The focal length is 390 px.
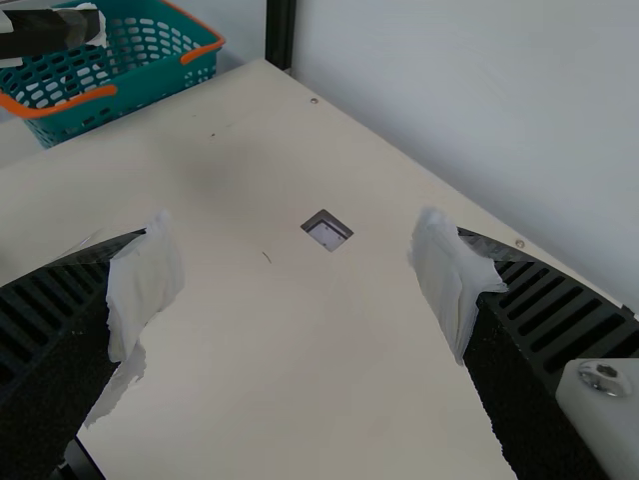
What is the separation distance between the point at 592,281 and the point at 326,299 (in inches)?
17.30

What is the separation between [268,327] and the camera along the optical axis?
1.580ft

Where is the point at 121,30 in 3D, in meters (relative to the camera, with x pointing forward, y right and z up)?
(0.816, -0.419, 0.440)

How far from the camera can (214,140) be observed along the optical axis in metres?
0.653

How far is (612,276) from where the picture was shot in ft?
1.937

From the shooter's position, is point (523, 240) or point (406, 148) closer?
point (523, 240)

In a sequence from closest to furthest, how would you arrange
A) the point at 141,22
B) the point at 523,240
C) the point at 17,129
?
the point at 523,240 → the point at 17,129 → the point at 141,22

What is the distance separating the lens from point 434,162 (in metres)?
0.702

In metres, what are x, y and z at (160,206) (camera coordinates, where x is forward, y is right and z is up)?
(0.565, -0.232, 0.048)

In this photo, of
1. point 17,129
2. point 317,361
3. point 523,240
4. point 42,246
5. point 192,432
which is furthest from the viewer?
point 17,129

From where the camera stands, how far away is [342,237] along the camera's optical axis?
1.866 ft

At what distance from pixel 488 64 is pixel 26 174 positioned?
69.0 cm

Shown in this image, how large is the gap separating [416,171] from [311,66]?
32.2 cm

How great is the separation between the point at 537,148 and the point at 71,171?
69.3 cm

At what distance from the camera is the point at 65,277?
8.4 cm

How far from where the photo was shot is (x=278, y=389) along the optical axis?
0.442m

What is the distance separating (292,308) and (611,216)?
0.466 m

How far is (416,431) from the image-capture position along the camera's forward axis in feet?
1.418

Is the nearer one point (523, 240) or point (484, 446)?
point (484, 446)

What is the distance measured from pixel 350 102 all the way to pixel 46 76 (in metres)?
0.597

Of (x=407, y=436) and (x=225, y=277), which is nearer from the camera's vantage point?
(x=407, y=436)

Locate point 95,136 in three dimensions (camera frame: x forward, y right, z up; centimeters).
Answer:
(62.9, -36.4, 16.7)

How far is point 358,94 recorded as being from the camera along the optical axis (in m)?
0.743
